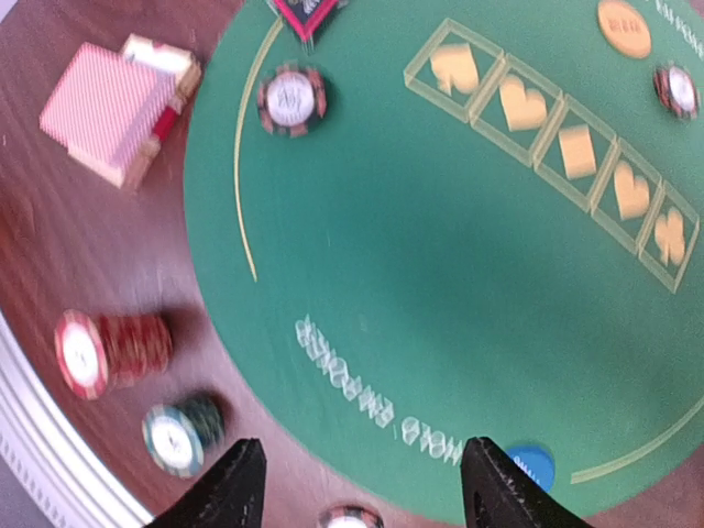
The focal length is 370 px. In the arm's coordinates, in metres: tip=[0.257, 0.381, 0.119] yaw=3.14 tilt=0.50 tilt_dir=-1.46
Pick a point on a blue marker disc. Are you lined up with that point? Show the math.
Blue marker disc: pixel (536, 462)
Where the gripper would land: (374, 377)
Gap right in the picture ~ 0.098 m
Gap up in the picture ~ -0.061 m
Picture right, in the arm's axes = (cos(yaw), sin(yaw)) = (cos(3.14), sin(3.14)) = (-1.000, 0.002)
Picture up, in the arm's axes = (-sin(yaw), cos(yaw)) = (-0.002, -1.000)
Move = gap right * picture right + gap up * picture up = 0.098 * (-1.000, 0.002) + (-0.061) * (-0.002, -1.000) = (-0.098, 0.061) m
Target = tip + move = (0.257, 0.381) + (-0.098, 0.061) = (0.159, 0.442) m
Length of the move = sqrt((-0.098)**2 + 0.061**2) = 0.115 m
Lined up (within 0.02 m)? 0.115 >= 0.02, so no
